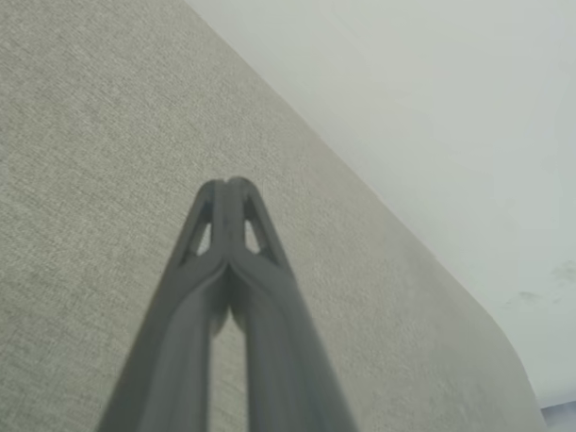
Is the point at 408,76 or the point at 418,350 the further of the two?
the point at 408,76

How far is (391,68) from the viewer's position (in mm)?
621

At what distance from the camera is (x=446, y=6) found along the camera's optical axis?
55.8cm

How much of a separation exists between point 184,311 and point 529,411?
2.193ft

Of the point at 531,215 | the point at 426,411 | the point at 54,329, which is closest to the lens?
the point at 54,329

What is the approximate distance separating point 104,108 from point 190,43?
14.3 centimetres

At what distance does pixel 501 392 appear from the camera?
551 mm

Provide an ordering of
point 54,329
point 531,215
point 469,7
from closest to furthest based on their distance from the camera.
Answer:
point 54,329 → point 469,7 → point 531,215

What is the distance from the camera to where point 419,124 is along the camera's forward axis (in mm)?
684

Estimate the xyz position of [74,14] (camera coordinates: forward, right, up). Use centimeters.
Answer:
(25.3, -12.7, 11.9)

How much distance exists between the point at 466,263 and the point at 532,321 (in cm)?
24.7

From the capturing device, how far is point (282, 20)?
0.57 meters

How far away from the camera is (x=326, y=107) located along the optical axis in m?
0.67

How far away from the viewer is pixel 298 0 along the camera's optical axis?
0.56 m

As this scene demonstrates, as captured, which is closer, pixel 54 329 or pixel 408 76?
pixel 54 329

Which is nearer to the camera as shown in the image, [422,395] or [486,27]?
[422,395]

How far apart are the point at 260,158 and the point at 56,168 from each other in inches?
6.73

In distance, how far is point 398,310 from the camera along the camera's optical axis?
16.52 inches

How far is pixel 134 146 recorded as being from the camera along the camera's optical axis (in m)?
0.24

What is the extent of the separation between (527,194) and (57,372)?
0.77 metres

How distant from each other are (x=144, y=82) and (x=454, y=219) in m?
0.67

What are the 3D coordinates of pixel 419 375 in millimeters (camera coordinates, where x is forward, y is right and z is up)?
(393, 104, -126)

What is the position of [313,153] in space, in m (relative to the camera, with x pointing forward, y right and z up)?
(0.445, 0.024, 0.061)
